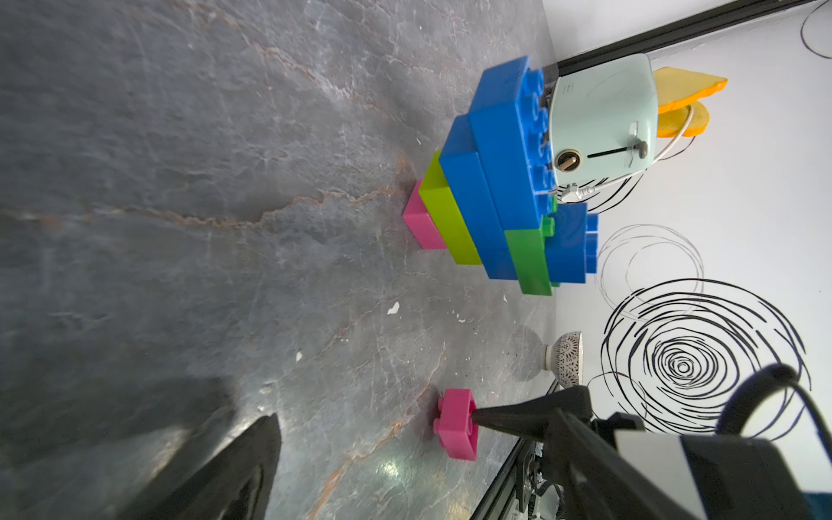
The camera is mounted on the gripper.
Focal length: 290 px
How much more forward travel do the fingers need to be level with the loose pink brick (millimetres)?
Approx. 65 millimeters.
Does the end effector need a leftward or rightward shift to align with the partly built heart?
Right.
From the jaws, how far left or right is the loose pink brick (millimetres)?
Right by 30 millimeters.
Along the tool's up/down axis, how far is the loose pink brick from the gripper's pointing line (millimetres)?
Down by 94 millimeters.
